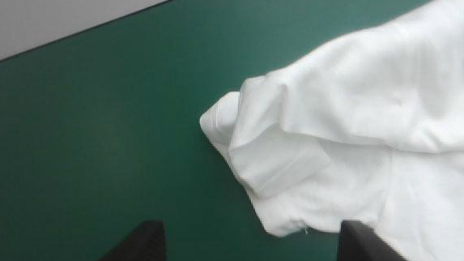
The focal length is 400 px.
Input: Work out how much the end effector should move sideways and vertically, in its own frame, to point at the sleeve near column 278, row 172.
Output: Right 1.7 centimetres, then down 3.2 centimetres
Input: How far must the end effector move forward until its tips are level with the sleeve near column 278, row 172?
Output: ~12.3 centimetres
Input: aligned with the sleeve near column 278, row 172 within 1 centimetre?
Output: No
